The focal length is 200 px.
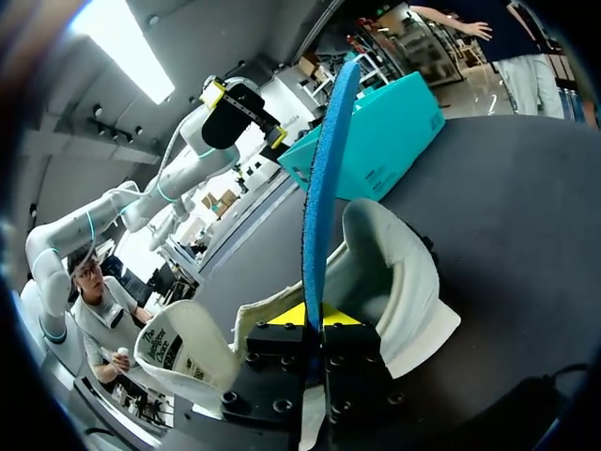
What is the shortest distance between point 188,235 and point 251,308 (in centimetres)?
440.8

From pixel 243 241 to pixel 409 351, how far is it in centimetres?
72.2

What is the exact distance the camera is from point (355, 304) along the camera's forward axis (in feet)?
0.459

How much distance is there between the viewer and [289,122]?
3676 mm

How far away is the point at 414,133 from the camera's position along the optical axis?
0.306m

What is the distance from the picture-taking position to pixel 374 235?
0.113 meters

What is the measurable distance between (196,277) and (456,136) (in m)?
2.289

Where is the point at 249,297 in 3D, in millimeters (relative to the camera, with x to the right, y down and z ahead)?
(-139, 139, 383)

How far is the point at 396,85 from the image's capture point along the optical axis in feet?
0.867

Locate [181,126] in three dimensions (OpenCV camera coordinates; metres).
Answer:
(-0.297, -0.233, 0.318)

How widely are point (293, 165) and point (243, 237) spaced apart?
0.441 m

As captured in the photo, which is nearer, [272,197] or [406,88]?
[406,88]

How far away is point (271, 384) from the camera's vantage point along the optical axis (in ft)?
0.175

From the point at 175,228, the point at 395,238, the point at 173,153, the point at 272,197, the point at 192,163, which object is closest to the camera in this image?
the point at 395,238

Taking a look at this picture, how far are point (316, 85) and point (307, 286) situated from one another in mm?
5192

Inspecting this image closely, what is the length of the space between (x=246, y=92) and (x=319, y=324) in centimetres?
31.3

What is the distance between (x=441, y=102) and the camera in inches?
93.26

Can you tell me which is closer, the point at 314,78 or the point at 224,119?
the point at 224,119

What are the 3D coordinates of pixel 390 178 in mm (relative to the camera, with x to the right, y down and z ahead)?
(126, -88, 308)

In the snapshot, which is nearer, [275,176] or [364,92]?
[275,176]

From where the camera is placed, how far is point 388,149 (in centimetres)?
29.2

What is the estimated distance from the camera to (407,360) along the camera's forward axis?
4.37 inches

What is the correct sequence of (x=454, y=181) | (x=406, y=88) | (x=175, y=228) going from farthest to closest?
(x=175, y=228)
(x=406, y=88)
(x=454, y=181)
